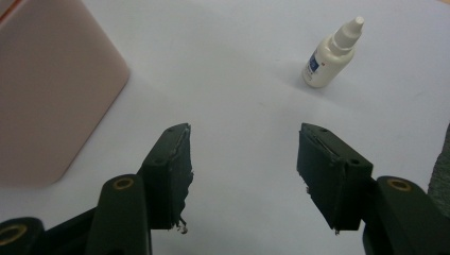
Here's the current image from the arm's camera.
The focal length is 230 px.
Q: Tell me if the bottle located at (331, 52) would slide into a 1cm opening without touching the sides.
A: no
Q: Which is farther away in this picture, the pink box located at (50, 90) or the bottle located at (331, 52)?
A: bottle
